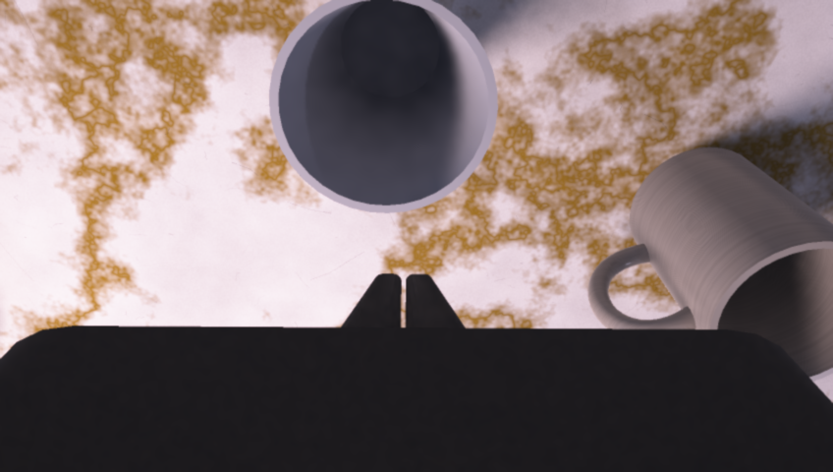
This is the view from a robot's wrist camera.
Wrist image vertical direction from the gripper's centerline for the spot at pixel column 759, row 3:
Up
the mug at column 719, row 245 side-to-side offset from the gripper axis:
128 millimeters right
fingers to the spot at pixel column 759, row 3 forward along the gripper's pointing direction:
183 millimeters
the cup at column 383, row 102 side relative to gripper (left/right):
Left
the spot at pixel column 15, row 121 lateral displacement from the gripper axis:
191 millimeters left
